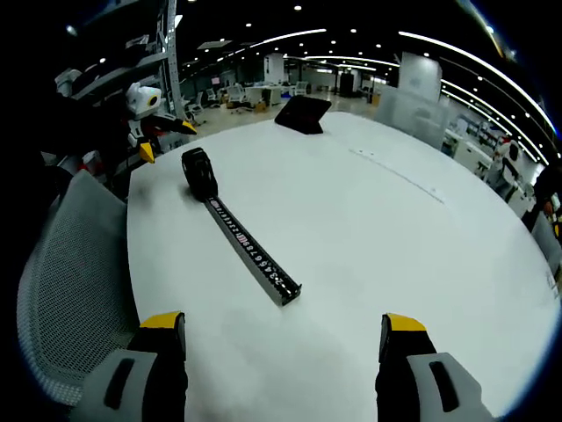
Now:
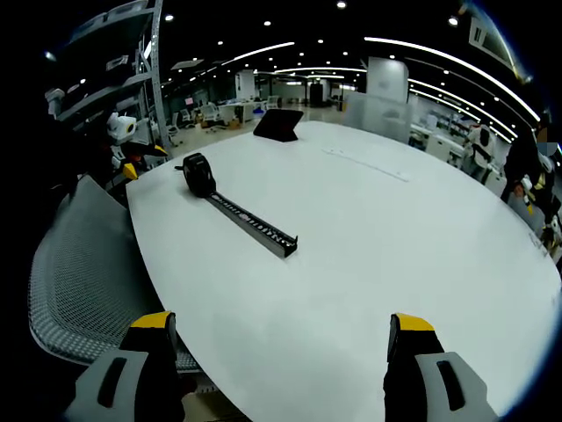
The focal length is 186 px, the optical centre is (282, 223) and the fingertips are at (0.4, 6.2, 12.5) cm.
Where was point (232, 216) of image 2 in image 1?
[228, 234]
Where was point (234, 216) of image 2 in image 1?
[231, 235]
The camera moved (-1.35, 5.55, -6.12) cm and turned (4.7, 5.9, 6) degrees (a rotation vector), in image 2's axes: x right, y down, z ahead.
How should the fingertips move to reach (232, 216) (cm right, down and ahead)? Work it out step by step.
Match in image 1: (228, 234)
Lens distortion: small
Without the rotation = (228, 234) rotated by (-4.7, -5.9, -6) degrees = (208, 257)
Shift in y = 257 - 216 = 41 px
Pixels from centre = 257 - 223 = 34 px
Depth = (focal length * move down - pixels from centre * move ahead) / shift = (186 * 5.55 - 34 * (-6.12)) / 41 = (1032.3 - (-208.08)) / 41 = 1240.38 / 41 = 30.3 cm
Right of the camera ~ -8.4 cm
Down from the camera ~ -1.2 cm
Offset = (right, down, depth) - fingertips = (-8.4, -1.2, 30.3) - (0.4, 6.2, 12.5) = (-8.8, -7.4, 17.8) cm
Is that point where the fingertips would close? no
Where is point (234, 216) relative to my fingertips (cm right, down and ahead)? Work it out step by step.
Match in image 1: (231, 235)
Lens distortion: small
Without the rotation = (231, 235) rotated by (-4.7, -5.9, -6) degrees = (212, 258)
Shift in y = 258 - 216 = 42 px
Pixels from centre = 258 - 223 = 35 px
Depth = (focal length * move down - pixels from centre * move ahead) / shift = (186 * 5.55 - 35 * (-6.12)) / 42 = (1032.3 - (-214.2)) / 42 = 1246.5 / 42 = 29.7 cm
Right of the camera = (x - centre x) * depth / focal length = (234 - 282) * 29.7 / 186 = -7.7 cm
Down from the camera = (y - centre y) * depth / focal length = (216 - 223) * 29.7 / 186 = -1.1 cm
Offset = (right, down, depth) - fingertips = (-7.7, -1.1, 29.7) - (0.4, 6.2, 12.5) = (-8.1, -7.3, 17.2) cm
Is that point where the fingertips would close? no
